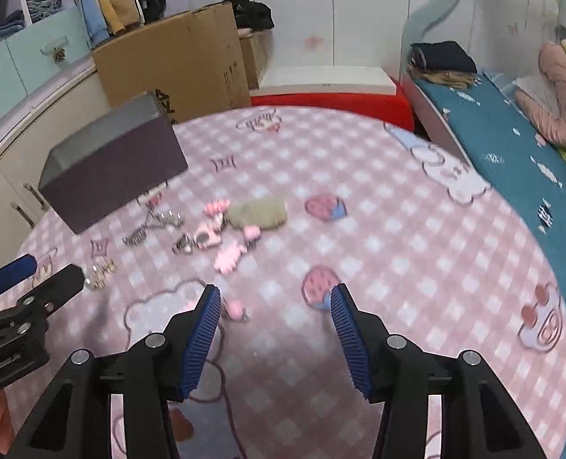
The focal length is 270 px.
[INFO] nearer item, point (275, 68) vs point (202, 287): Point (202, 287).
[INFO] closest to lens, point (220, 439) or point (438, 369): Point (438, 369).
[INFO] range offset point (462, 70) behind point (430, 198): 69.5 cm.
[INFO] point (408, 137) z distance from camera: 25.0 cm.
